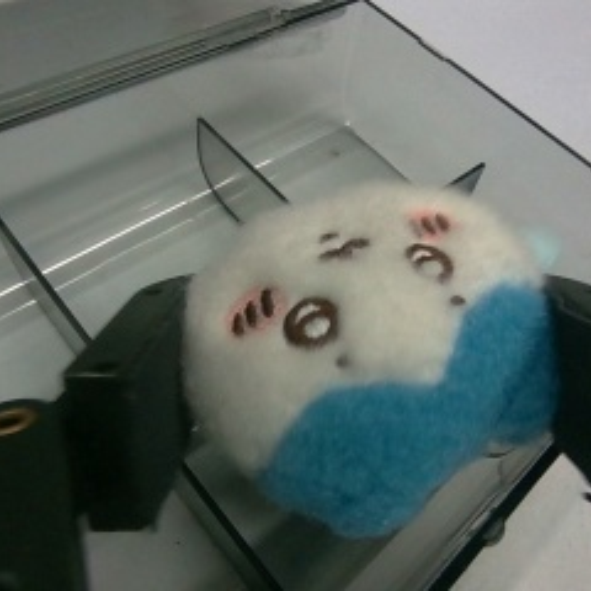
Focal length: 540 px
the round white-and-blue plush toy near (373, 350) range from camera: 6.7 cm
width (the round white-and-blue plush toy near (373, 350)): 5.5 cm
